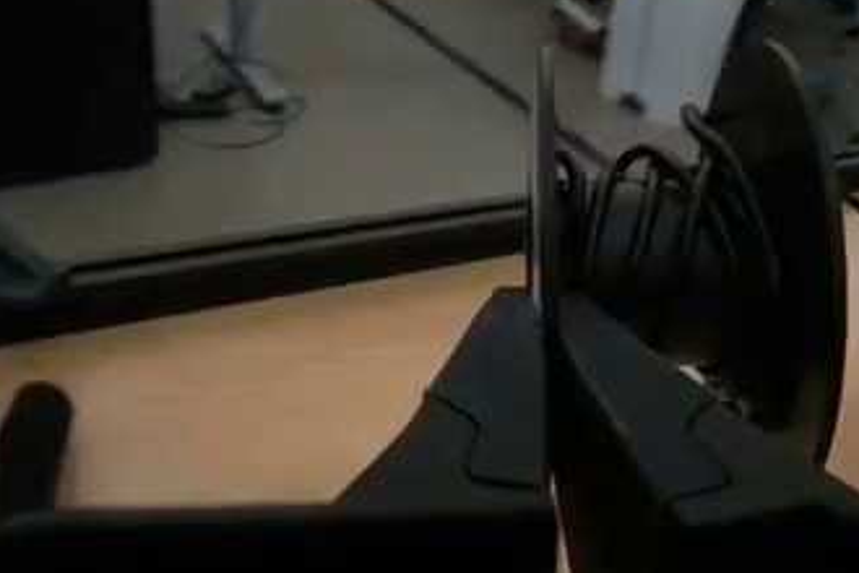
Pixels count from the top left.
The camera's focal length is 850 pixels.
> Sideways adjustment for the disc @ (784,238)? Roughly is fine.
The left/right gap between the gripper fingers and the disc @ (784,238) measures 0.04 meters to the right.
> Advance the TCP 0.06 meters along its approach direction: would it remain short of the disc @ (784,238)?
No
